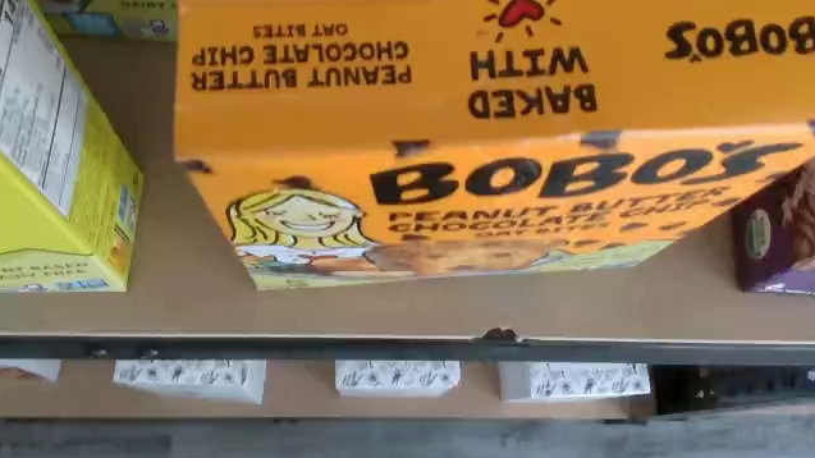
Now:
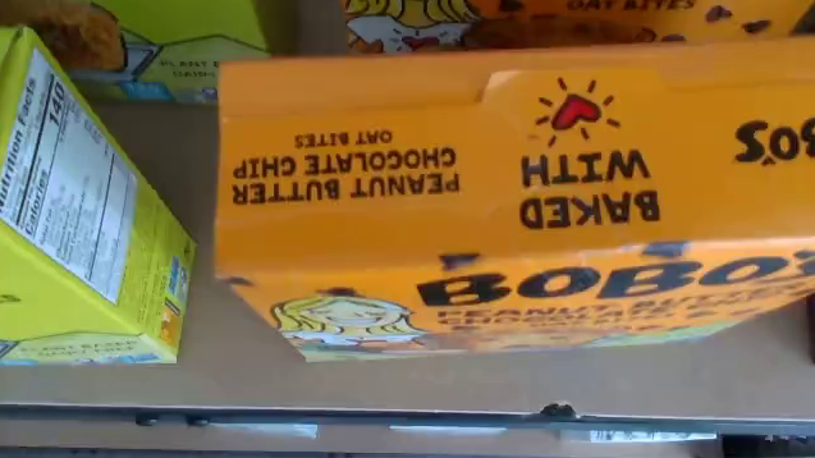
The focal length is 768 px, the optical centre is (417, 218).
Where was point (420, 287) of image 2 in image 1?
[373, 178]
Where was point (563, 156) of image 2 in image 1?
[509, 52]
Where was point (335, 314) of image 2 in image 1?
[290, 216]
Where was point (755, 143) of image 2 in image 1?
[683, 42]
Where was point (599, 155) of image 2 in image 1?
[542, 51]
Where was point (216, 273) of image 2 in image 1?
[176, 156]
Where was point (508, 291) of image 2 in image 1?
[456, 185]
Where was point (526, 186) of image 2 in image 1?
[474, 79]
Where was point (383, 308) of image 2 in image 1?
[336, 208]
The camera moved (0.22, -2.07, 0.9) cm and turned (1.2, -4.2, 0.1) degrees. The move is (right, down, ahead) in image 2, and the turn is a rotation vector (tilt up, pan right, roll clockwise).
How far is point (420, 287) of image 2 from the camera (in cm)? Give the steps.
In image 1: (373, 178)
Lens distortion: small
Corrected for the turn = (373, 178) rotated by (-1.2, 4.2, -0.1) degrees = (429, 194)
Parallax in y = 194 - 287 = -93 px
Pixels from centre = 194 - 218 = -24 px
Depth = (focal length * move down - pixels from centre * move ahead) / parallax = (768 * (-2.07) - (-24) * 0.9) / (-93) = (-1589.76 - (-21.6)) / (-93) = -1568.16 / (-93) = 16.9 cm
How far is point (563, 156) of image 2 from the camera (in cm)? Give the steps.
In image 1: (509, 52)
Lens distortion: small
Corrected for the turn = (509, 52) rotated by (-1.2, 4.2, -0.1) degrees = (566, 67)
Parallax in y = 67 - 156 = -89 px
Pixels from centre = 67 - 218 = -151 px
Depth = (focal length * move down - pixels from centre * move ahead) / parallax = (768 * (-2.07) - (-151) * 0.9) / (-89) = (-1589.76 - (-135.9)) / (-89) = -1453.86 / (-89) = 16.3 cm
